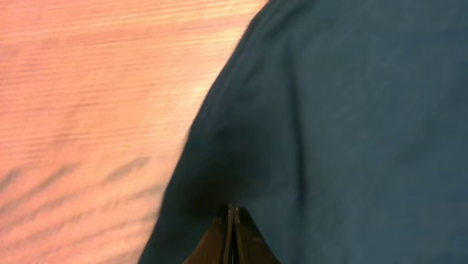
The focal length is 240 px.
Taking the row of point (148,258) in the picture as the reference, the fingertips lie above it.
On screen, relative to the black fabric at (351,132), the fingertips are lower.
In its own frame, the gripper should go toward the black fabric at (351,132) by 7.9 centimetres to the right and 0.3 centimetres up.
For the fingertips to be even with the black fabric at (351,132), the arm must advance 7.2 centimetres.
